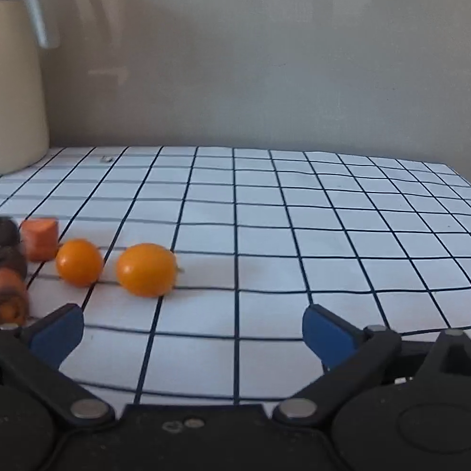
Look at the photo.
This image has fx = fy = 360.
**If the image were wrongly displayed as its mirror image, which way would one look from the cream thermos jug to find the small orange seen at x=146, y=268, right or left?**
Left

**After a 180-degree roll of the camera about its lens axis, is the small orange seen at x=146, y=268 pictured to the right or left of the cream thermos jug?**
Left

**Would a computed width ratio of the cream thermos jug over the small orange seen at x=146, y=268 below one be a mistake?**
Yes

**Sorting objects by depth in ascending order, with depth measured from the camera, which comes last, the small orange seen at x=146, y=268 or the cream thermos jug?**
The cream thermos jug

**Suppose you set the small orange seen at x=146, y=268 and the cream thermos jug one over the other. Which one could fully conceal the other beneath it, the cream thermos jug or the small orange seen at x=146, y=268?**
The cream thermos jug

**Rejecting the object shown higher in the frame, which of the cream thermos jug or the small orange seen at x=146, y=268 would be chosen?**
The small orange

